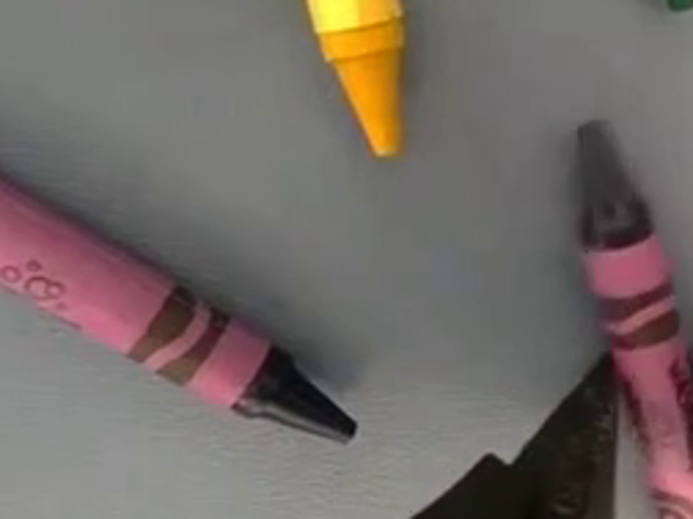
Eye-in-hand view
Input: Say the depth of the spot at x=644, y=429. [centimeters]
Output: 9.6 centimeters
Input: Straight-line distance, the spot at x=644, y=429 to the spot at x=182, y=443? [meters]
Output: 0.050 meters
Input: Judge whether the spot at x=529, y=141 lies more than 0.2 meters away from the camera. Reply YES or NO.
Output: NO
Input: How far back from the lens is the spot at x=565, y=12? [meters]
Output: 0.084 meters
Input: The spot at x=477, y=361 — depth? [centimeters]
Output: 9.8 centimeters
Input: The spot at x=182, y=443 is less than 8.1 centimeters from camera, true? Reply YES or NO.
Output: NO
